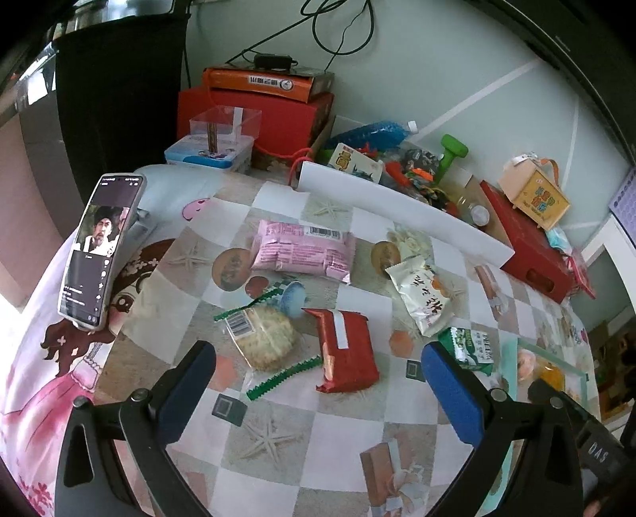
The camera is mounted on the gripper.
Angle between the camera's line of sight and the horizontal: 49 deg
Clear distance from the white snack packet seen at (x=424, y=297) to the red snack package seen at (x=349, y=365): 6.7 centimetres
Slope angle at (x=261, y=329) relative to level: 4 deg
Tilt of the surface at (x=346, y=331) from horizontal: 3 deg
